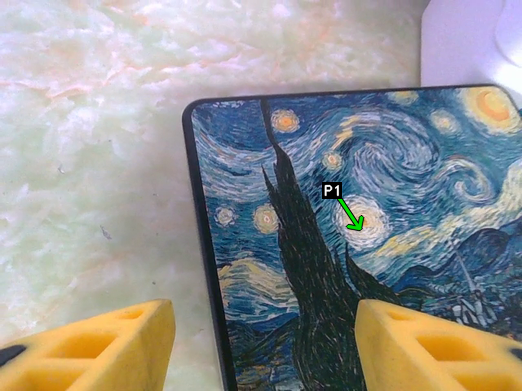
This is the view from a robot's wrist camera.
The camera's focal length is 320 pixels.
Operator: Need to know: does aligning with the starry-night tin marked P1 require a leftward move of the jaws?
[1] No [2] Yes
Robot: 1
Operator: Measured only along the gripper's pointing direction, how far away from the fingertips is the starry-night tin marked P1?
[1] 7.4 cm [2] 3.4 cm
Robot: 1
